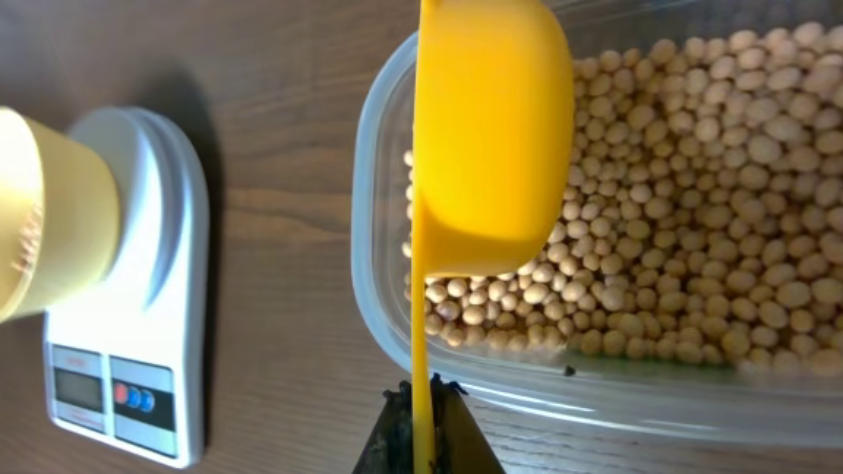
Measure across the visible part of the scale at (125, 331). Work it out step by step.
Real size: about 21.5 cm
Opposite edges: (122, 448), (131, 109)
Size in pixels = sqrt((131 - 122)^2 + (448 - 109)^2) = 339 px
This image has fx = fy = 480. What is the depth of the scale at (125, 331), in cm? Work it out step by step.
Depth = focal length * real size / size in pixels = 480 * 21.5 / 339 = 30.4 cm
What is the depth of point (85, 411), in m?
0.32
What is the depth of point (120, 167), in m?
0.28
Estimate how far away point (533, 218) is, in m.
0.10
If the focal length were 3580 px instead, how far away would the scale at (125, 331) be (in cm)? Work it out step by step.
Depth = focal length * real size / size in pixels = 3580 * 21.5 / 339 = 227.1 cm
